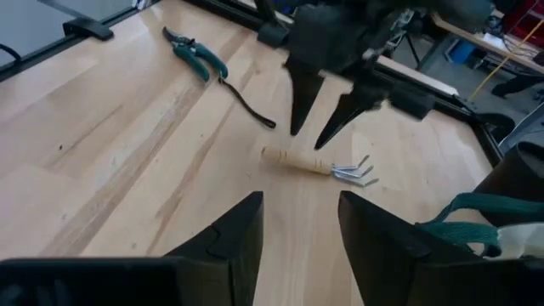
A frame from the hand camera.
left or right of the gripper, the small wooden-handled rake near (310, 164)?
=> Right.
In the direction the gripper is pointing, how far off is the small wooden-handled rake near (310, 164)?
=> 0.230 m.
